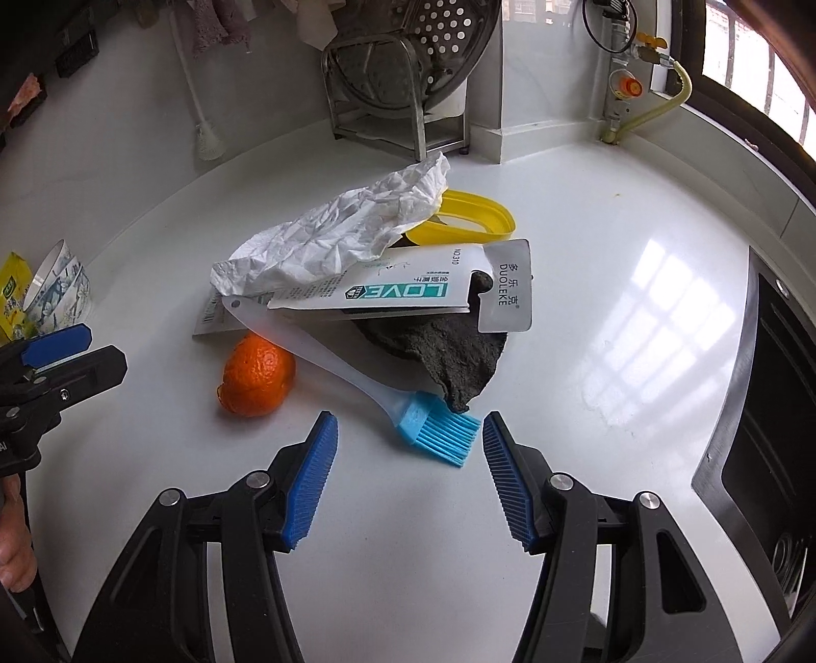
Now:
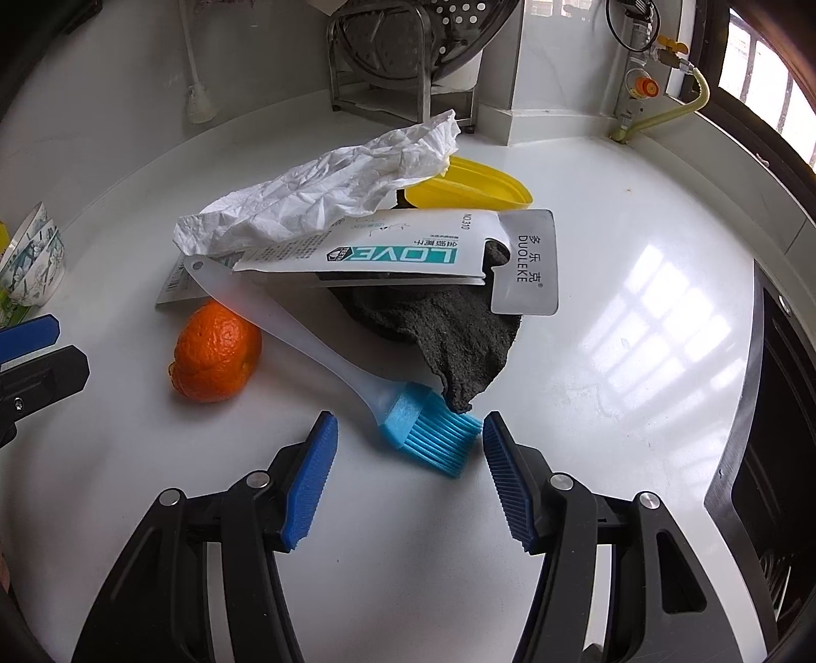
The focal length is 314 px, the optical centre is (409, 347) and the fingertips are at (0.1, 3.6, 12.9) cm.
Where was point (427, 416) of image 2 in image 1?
[434, 417]
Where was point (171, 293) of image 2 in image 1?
[207, 325]
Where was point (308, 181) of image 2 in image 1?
[323, 226]
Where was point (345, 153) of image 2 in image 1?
[352, 196]
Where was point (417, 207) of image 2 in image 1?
[416, 245]
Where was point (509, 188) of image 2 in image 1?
[497, 215]
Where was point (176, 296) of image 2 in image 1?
[213, 328]
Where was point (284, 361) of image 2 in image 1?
[316, 379]
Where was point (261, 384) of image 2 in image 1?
[297, 400]
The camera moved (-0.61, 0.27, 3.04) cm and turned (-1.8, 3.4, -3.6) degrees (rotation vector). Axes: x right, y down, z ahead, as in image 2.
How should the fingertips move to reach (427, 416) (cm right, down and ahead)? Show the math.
In image 1: (434, 417)
Lens distortion: small
Corrected for the turn = (434, 417) rotated by (1.8, -3.4, 3.6) degrees = (411, 407)
Shift in x = 411 − 427 = -16 px
Pixels from centre = 411 − 409 = 2 px
Depth = (focal length × move right − pixels from centre × move ahead) / shift = (314 × (-0.61) − 2 × 3.04) / (-16) = (-191.54 − 6.08) / (-16) = -197.62 / (-16) = 12.4 cm
Right of the camera = (x − centre x) × depth / focal length = (427 − 409) × 12.4 / 314 = 0.7 cm
Down from the camera = (y − centre y) × depth / focal length = (416 − 347) × 12.4 / 314 = 2.7 cm
From the fingertips = (right, down, depth) − fingertips = (0.7, 2.7, 12.4) − (0.1, 3.6, 12.9) = (0.6, -0.9, -0.5) cm
Is that point where the fingertips would close? maybe
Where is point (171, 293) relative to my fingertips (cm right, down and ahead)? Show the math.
In image 1: (207, 325)
Lens distortion: too large to triangulate
Estimated depth ≈ 15.5 cm
Right of the camera ≈ -15.2 cm
Down from the camera ≈ -3.4 cm
From the fingertips = (right, down, depth) − fingertips = (-15.2, -3.4, 15.5) − (0.1, 3.6, 12.9) = (-15.3, -7.0, 2.6) cm
Is that point where the fingertips would close? no
